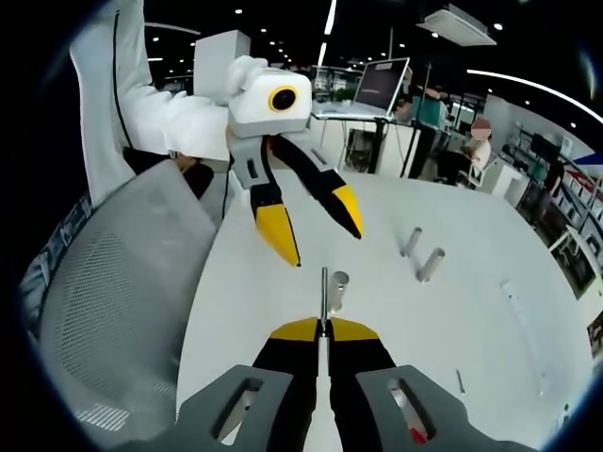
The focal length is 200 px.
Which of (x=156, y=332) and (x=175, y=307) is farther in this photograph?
(x=175, y=307)

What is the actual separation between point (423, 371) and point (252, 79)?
363mm

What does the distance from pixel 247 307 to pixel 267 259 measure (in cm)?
8.8

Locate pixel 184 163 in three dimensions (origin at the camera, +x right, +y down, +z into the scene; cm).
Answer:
(-55.4, -28.8, 69.2)

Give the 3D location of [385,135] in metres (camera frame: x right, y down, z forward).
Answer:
(0.759, -1.006, 1.844)

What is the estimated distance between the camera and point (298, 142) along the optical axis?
189 millimetres

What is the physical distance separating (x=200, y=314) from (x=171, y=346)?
0.07m

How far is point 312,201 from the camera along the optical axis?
44.0 cm

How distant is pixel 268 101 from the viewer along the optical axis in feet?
0.46

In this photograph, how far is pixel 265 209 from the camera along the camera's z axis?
144 mm

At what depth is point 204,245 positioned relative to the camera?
0.32 m

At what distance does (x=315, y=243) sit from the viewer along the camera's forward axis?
342mm

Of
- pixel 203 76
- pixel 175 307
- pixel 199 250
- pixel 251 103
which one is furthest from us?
pixel 203 76

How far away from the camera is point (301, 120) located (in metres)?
0.18

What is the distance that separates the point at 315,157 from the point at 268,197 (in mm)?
69

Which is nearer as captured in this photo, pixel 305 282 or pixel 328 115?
pixel 305 282

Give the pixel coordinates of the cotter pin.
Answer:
(323, 297)

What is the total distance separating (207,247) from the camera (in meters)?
0.32
